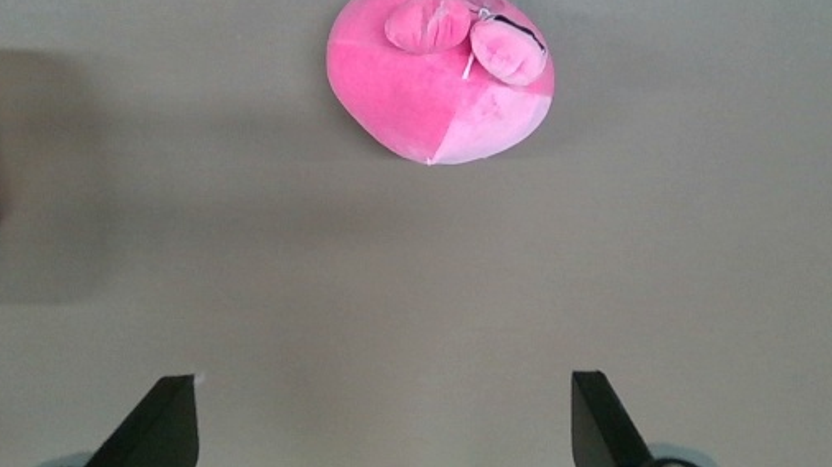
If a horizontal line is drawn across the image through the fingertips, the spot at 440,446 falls below it.
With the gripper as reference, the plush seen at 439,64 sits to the right.
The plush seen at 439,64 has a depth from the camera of 442 mm.
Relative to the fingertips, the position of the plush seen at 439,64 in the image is higher.
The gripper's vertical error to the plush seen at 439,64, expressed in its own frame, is 88 mm up.
